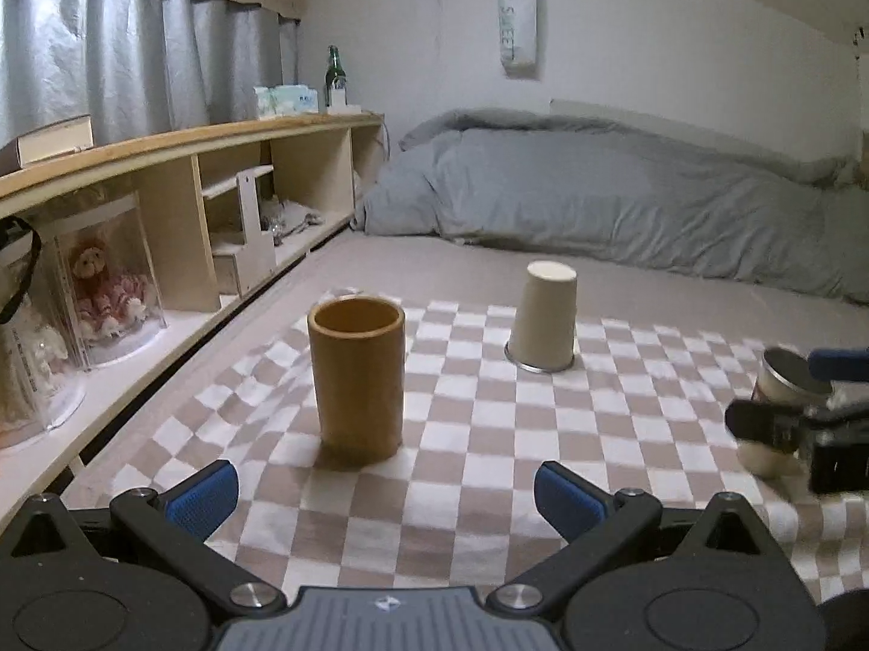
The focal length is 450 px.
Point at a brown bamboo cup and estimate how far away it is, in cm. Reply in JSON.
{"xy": [345, 397], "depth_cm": 32.7}
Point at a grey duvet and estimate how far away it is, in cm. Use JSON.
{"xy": [606, 191], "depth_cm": 102.8}
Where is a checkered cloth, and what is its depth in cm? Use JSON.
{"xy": [442, 514], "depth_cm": 31.9}
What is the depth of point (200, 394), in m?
0.470
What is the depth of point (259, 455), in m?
0.371
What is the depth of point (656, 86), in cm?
109.3
